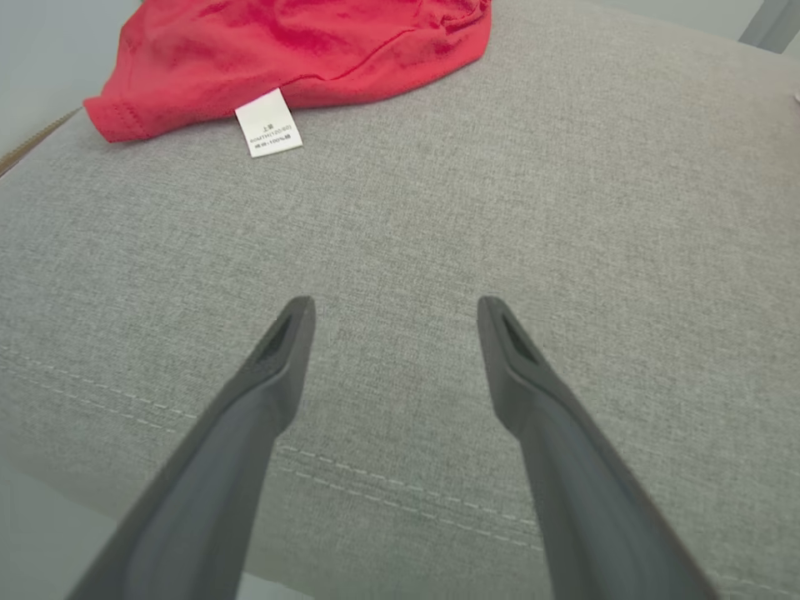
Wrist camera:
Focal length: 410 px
- Hey, how wide's the white care label?
- 2.6 cm
